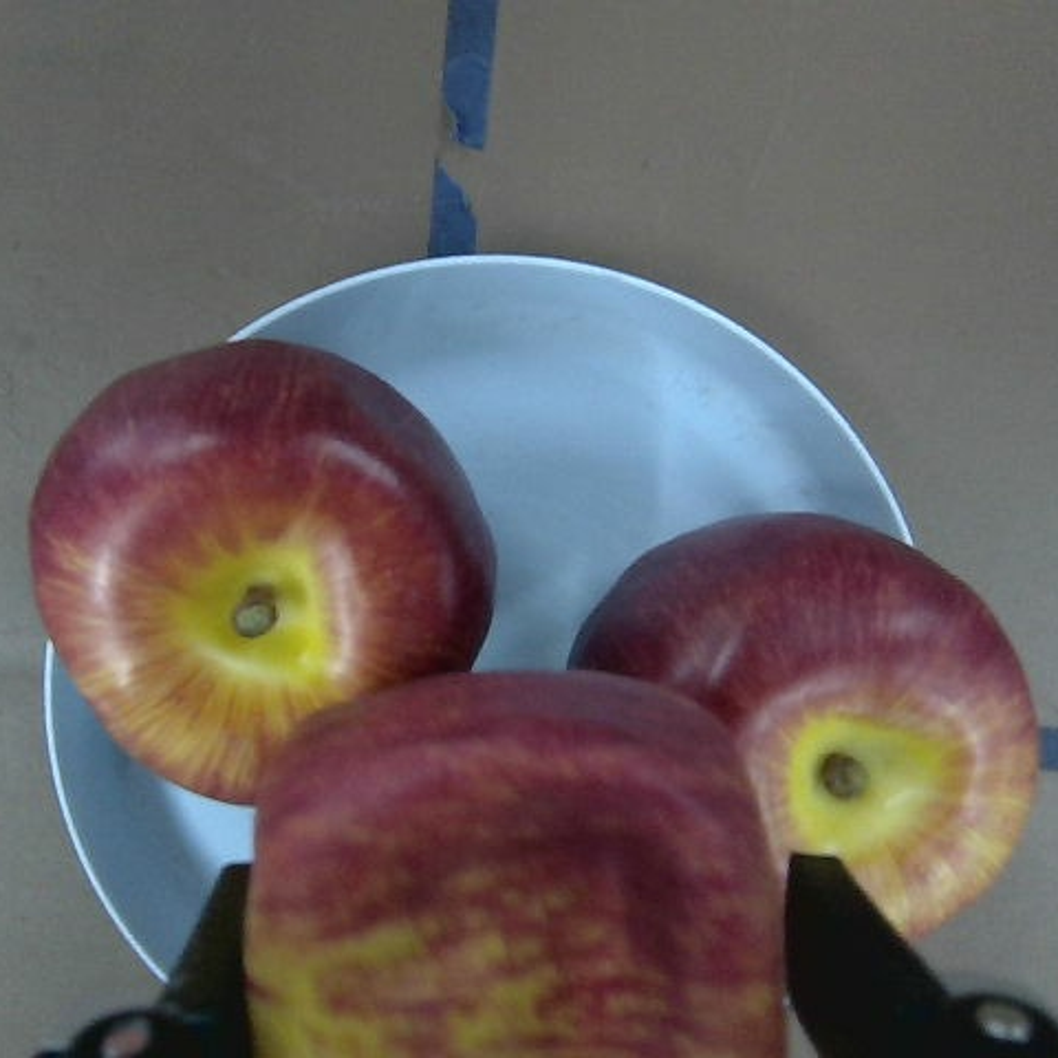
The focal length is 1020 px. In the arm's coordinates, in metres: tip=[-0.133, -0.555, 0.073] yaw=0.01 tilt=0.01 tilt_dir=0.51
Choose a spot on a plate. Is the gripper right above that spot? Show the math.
Plate: pixel (611, 417)
Spot straight below the gripper: (504, 759)
Offset right in the picture ≈ 0.024 m
Offset up in the picture ≈ 0.077 m
Picture right, in the arm's axes = (cos(yaw), sin(yaw)) = (cos(0.01), sin(0.01)) = (1.000, 0.010)
Picture up, in the arm's axes = (-sin(yaw), cos(yaw)) = (-0.010, 1.000)
Move = offset right × picture right + offset up × picture up = 0.024 × (1.000, 0.010) + 0.077 × (-0.010, 1.000) = (0.023, 0.077) m
Target = tip + move = (-0.133, -0.555) + (0.023, 0.077) = (-0.110, -0.478) m
Distance to move = √(0.023² + 0.077²) = 0.080 m
Lined up (within 0.02 m)? 0.080 ≥ 0.02, so no
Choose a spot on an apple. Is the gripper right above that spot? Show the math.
Apple: pixel (263, 549)
Spot straight below the gripper: (504, 759)
Offset right in the picture ≈ -0.039 m
Offset up in the picture ≈ 0.056 m
Picture right, in the arm's axes = (cos(yaw), sin(yaw)) = (cos(0.01), sin(0.01)) = (1.000, 0.010)
Picture up, in the arm's axes = (-sin(yaw), cos(yaw)) = (-0.010, 1.000)
Move = offset right × picture right + offset up × picture up = -0.039 × (1.000, 0.010) + 0.056 × (-0.010, 1.000) = (-0.040, 0.056) m
Target = tip + move = (-0.133, -0.555) + (-0.040, 0.056) = (-0.173, -0.499) m
Distance to move = √((-0.040)² + 0.056²) = 0.069 m
Lined up (within 0.02 m)? 0.069 ≥ 0.02, so no
